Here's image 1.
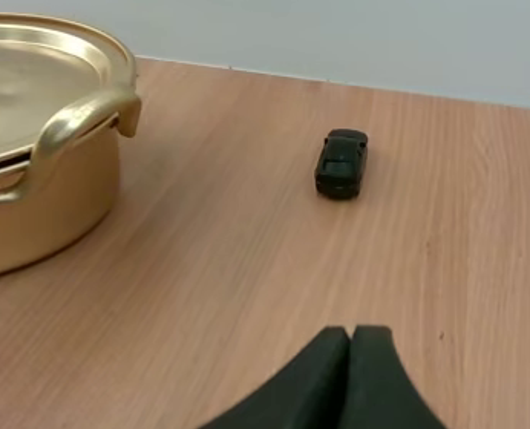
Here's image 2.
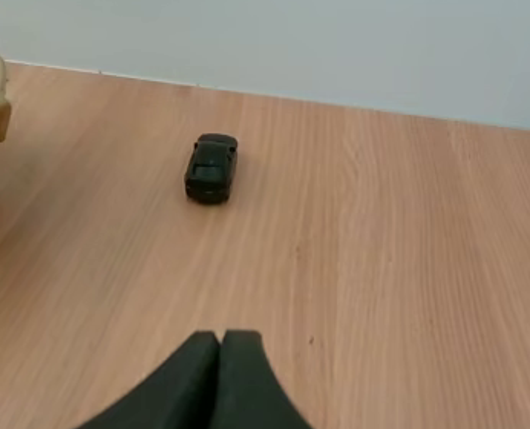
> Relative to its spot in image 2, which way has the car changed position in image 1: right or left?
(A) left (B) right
B
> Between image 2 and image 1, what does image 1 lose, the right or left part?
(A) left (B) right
B
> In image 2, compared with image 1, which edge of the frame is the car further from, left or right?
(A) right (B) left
A
